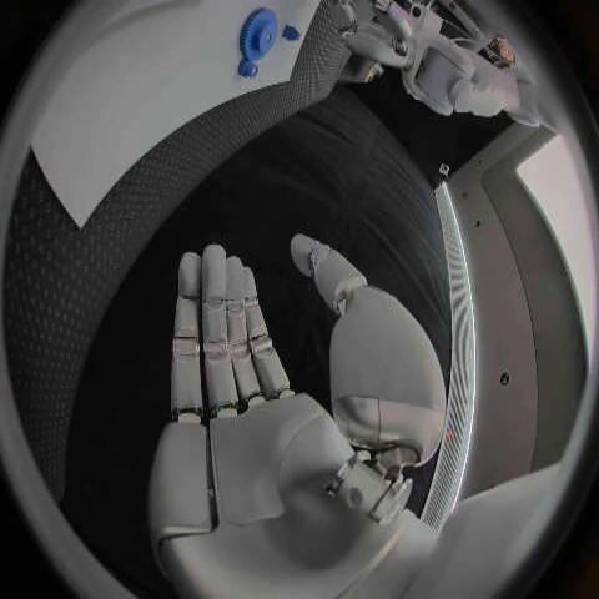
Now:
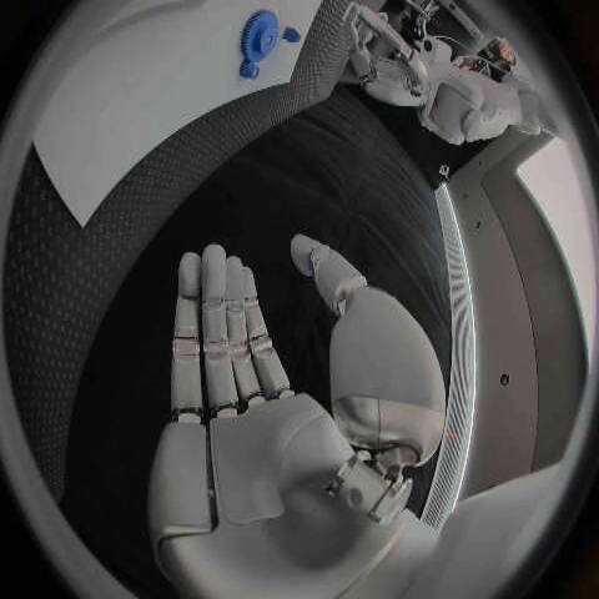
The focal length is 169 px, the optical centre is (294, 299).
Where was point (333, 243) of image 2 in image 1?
[333, 243]
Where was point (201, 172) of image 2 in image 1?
[200, 172]
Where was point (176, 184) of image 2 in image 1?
[175, 184]
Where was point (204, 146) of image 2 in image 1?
[202, 146]
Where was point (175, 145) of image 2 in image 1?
[173, 145]
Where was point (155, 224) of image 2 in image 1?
[154, 224]
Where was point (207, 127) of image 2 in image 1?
[206, 127]
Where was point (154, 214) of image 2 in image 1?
[152, 214]
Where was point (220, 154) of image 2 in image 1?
[219, 153]
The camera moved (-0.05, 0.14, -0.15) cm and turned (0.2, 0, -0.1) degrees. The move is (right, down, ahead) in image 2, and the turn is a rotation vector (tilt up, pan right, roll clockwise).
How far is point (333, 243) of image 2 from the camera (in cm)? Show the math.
In image 1: (333, 243)
Lens distortion: too large to triangulate
Estimated depth: about 82.1 cm
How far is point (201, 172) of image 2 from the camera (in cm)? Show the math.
In image 1: (200, 172)
Lens distortion: too large to triangulate
Estimated depth: about 21.6 cm
